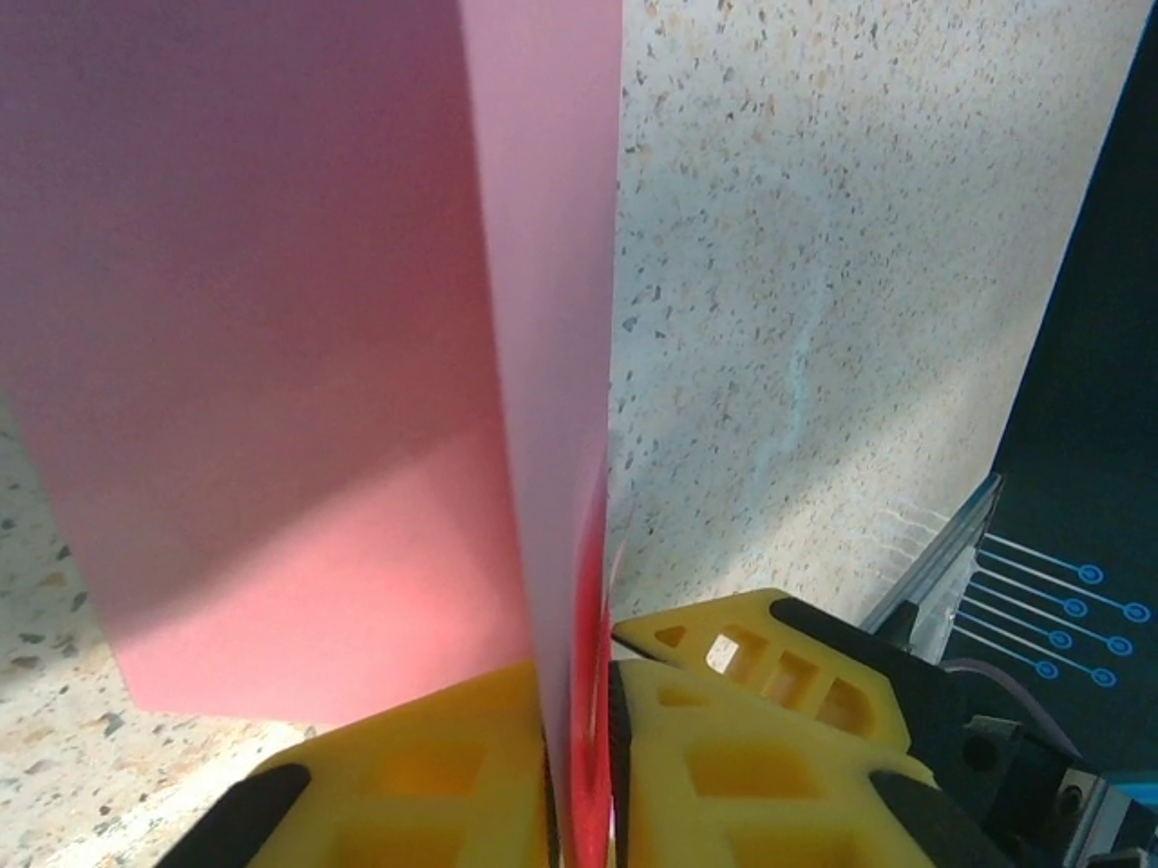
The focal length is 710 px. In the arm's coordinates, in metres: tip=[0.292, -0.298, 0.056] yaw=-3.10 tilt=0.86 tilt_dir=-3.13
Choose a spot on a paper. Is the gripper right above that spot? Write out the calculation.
Paper: at (270, 362)
Where the gripper would land: (400, 559)
Error right in the image ≈ -0.013 m
Error up in the image ≈ 0.040 m
Image right, in the arm's axes = (cos(yaw), sin(yaw)) = (cos(-3.10), sin(-3.10)) = (-0.999, -0.042)
Image up, in the arm's axes = (-sin(yaw), cos(yaw)) = (0.042, -0.999)
Move = error right · image right + error up · image up = -0.013 · (-0.999, -0.042) + 0.040 · (0.042, -0.999) = (0.015, -0.039) m
Goal = tip + move = (0.292, -0.298) + (0.015, -0.039) = (0.307, -0.337) m
Length of the move = √(0.015² + (-0.039)²) = 0.042 m
Lined up (within 0.02 m)? 0.042 ≥ 0.02, so no
